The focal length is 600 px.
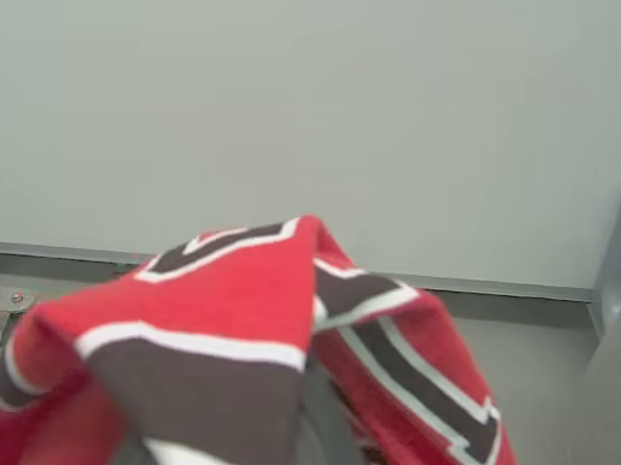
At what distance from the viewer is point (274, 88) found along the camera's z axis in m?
0.669

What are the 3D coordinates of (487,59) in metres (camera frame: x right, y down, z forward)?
(0.176, -0.175, 0.631)

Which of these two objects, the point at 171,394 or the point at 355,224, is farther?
the point at 355,224

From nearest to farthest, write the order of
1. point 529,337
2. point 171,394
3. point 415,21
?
point 171,394 → point 415,21 → point 529,337

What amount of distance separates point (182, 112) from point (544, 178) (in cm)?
41.4

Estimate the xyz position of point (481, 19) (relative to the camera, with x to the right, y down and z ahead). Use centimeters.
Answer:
(16.5, -20.9, 61.0)

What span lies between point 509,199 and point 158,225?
0.438m

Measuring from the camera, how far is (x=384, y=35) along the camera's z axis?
0.627 m

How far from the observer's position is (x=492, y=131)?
67.1 centimetres

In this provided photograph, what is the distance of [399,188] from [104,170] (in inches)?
14.85

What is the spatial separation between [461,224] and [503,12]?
0.799 feet

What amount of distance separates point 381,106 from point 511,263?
0.835 feet

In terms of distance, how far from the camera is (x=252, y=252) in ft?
0.326

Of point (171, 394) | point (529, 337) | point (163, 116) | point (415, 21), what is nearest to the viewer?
point (171, 394)

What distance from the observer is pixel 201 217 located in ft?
2.543

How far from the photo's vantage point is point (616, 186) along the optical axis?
692mm

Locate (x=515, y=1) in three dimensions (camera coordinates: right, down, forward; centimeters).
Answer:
(19.3, -22.1, 59.9)

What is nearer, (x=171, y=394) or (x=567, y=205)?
(x=171, y=394)

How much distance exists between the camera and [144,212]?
784 mm

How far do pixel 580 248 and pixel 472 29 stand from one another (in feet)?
0.960

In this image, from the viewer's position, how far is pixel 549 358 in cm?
78.2

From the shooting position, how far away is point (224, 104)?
685 millimetres

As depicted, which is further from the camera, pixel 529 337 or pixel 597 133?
pixel 529 337
